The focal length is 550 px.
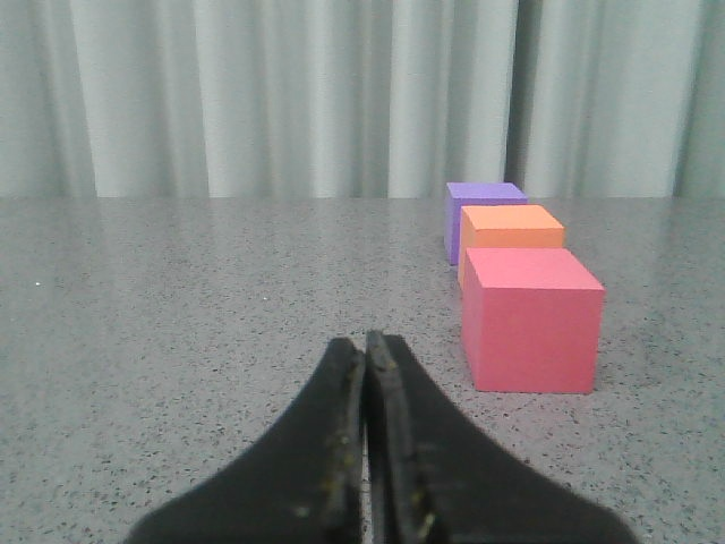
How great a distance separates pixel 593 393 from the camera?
11.48 inches

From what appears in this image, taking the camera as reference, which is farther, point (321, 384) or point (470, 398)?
point (470, 398)

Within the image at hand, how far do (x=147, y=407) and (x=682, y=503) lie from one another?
243 mm

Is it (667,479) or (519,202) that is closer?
(667,479)

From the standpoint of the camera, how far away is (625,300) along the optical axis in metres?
0.402

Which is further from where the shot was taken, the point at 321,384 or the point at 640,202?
the point at 640,202

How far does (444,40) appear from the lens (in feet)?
2.177

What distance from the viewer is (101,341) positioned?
1.146ft

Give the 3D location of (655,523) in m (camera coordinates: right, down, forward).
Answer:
(0.110, 0.104, 0.211)

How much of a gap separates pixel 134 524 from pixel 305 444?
6.94 inches

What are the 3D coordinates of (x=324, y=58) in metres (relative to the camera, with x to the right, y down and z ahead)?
(-0.045, -0.219, 0.649)

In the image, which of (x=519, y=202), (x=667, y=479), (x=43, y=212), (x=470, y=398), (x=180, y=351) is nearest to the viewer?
(x=667, y=479)

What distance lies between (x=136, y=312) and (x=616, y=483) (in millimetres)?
312

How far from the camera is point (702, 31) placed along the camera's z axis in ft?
2.135

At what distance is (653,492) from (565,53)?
0.552 metres

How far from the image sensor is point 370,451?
107mm

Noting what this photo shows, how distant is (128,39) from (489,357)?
23.35 inches

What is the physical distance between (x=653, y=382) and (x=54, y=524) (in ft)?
0.948

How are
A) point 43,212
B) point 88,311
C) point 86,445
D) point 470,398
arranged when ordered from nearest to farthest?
point 86,445, point 470,398, point 88,311, point 43,212

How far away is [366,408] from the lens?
0.362 feet

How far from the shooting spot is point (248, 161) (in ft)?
2.324

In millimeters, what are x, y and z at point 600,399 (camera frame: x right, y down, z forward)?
(122, 78, 287)

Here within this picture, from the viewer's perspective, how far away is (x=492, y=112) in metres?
0.677
